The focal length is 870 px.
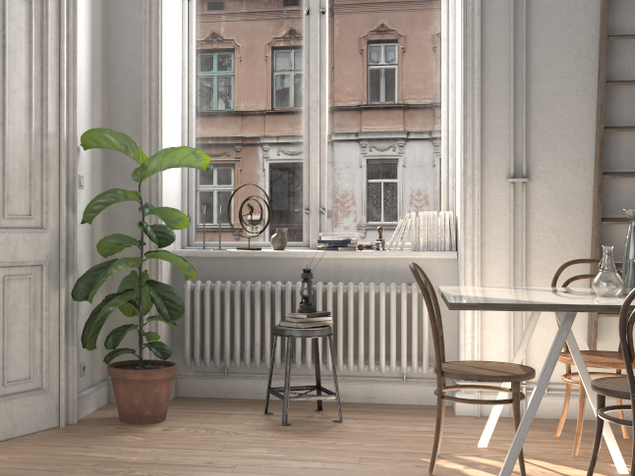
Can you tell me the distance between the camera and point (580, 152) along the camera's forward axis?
16.6 feet

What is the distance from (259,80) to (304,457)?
268 centimetres

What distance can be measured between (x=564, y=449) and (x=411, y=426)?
82 cm

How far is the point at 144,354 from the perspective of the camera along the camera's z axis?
5282 mm

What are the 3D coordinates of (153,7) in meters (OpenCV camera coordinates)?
(-1.01, -1.42, 5.29)

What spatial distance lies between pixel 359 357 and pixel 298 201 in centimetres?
112

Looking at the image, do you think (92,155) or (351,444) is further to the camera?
(92,155)

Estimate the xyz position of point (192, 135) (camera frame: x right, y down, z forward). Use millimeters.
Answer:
(-838, -684, 5779)

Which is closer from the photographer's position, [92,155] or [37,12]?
[37,12]

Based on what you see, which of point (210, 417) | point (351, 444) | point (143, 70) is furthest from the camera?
point (143, 70)

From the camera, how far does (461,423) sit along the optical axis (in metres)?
4.90

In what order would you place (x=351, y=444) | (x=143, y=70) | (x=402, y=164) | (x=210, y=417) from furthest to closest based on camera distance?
(x=402, y=164), (x=143, y=70), (x=210, y=417), (x=351, y=444)

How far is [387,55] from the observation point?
567cm

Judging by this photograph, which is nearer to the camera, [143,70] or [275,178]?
[143,70]

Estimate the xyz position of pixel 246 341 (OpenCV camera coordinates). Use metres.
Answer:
(-0.44, 0.63, 5.34)

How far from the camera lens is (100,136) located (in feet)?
15.7

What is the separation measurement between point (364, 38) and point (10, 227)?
2612mm

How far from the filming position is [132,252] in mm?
5318

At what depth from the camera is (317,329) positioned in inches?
190

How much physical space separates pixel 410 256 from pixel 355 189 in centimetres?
63

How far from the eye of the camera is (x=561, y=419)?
4595 millimetres

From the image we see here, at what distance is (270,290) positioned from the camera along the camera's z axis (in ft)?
17.6

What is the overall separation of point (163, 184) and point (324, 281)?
117 cm
